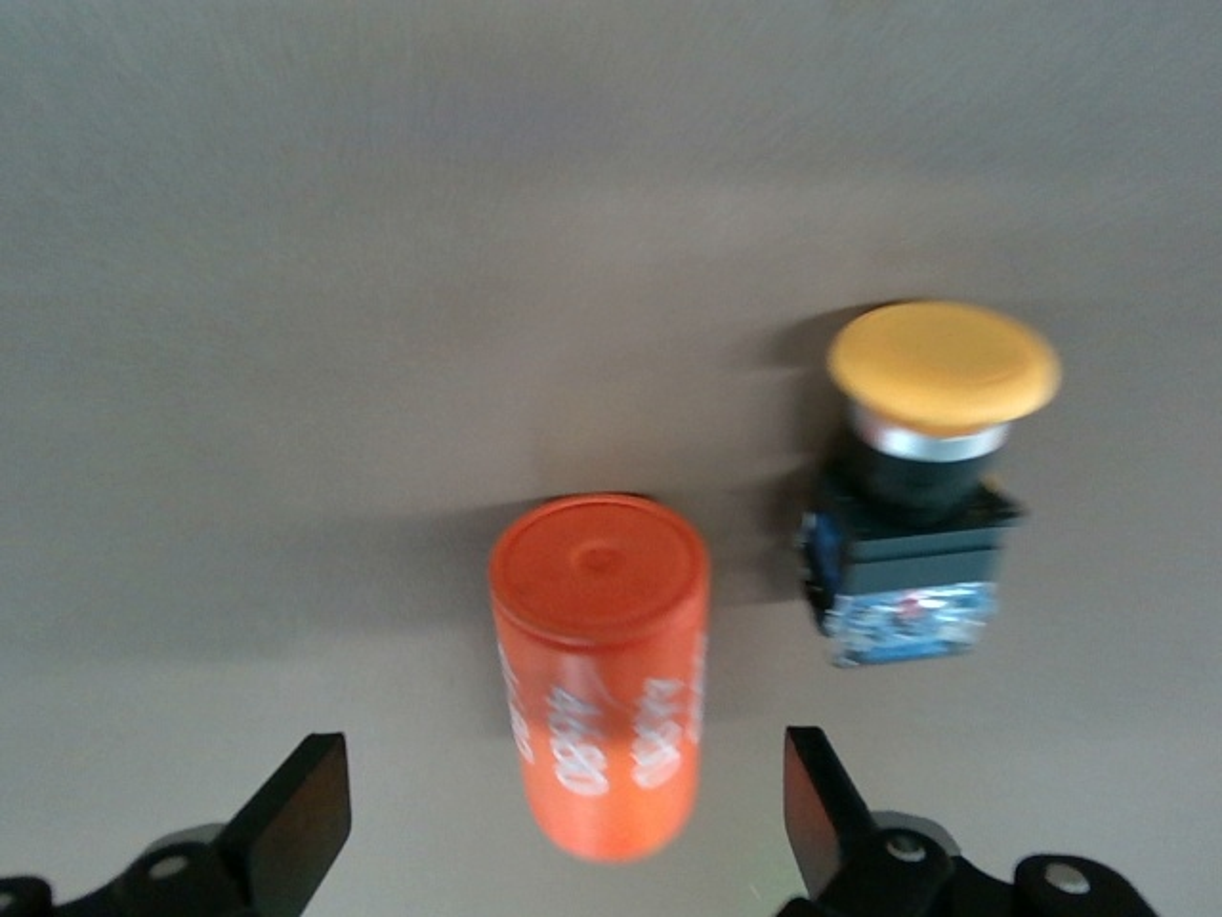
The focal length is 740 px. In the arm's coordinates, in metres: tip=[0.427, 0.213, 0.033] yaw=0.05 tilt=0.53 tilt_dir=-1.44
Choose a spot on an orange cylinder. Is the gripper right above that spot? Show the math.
Orange cylinder: pixel (600, 574)
Going straight down, the gripper lands at: (570, 746)
Error right in the image: about 0.008 m
Error up in the image: about 0.039 m
Image right, in the arm's axes = (cos(yaw), sin(yaw)) = (cos(0.05), sin(0.05)) = (0.999, 0.050)
Image up, in the arm's axes = (-sin(yaw), cos(yaw)) = (-0.050, 0.999)
Move = error right * image right + error up * image up = 0.008 * (0.999, 0.050) + 0.039 * (-0.050, 0.999) = (0.006, 0.039) m
Goal = tip + move = (0.427, 0.213) + (0.006, 0.039) = (0.433, 0.252) m
Distance to move = sqrt(0.006^2 + 0.039^2) = 0.039 m
Lined up (within 0.02 m)? 0.039 >= 0.02, so no
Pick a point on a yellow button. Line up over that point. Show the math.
Yellow button: pixel (940, 367)
Going straight down, the gripper lands at: (570, 746)
Error right in the image: about 0.071 m
Error up in the image: about 0.082 m
Image right, in the arm's axes = (cos(yaw), sin(yaw)) = (cos(0.05), sin(0.05)) = (0.999, 0.050)
Image up, in the arm's axes = (-sin(yaw), cos(yaw)) = (-0.050, 0.999)
Move = error right * image right + error up * image up = 0.071 * (0.999, 0.050) + 0.082 * (-0.050, 0.999) = (0.067, 0.085) m
Goal = tip + move = (0.427, 0.213) + (0.067, 0.085) = (0.494, 0.298) m
Distance to move = sqrt(0.067^2 + 0.085^2) = 0.108 m
Lined up before moving (within 0.02 m)? 0.108 >= 0.02, so no
